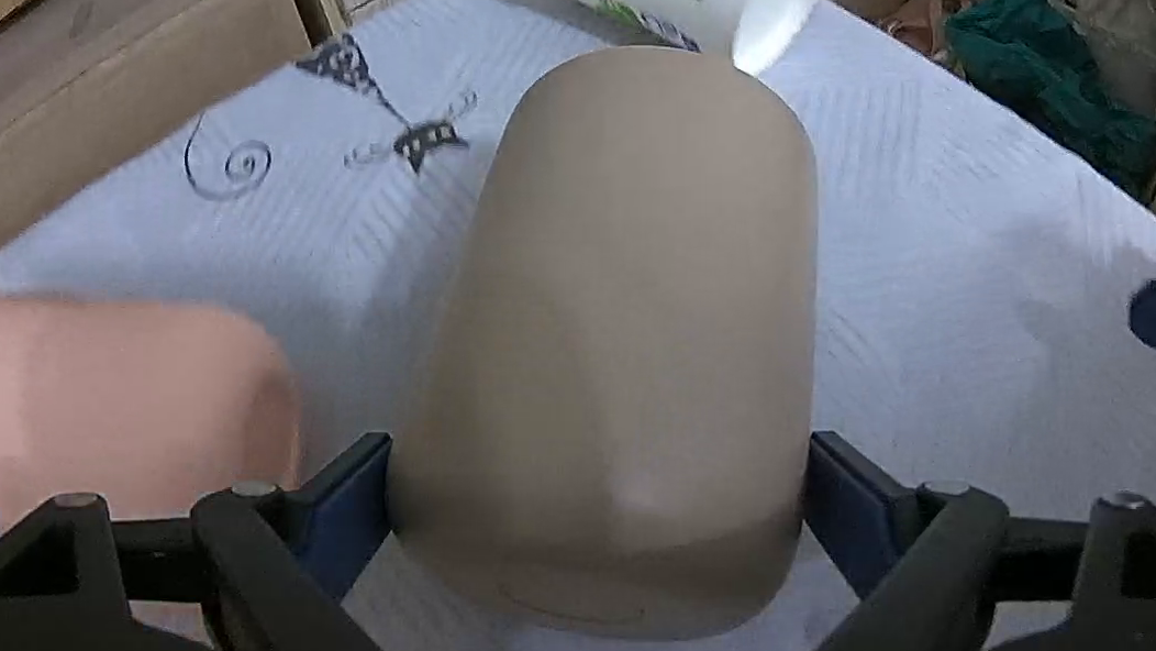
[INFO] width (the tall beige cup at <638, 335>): 6.2 centimetres.
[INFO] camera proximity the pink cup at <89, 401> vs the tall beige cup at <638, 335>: The tall beige cup.
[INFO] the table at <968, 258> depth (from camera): 22.2 centimetres.
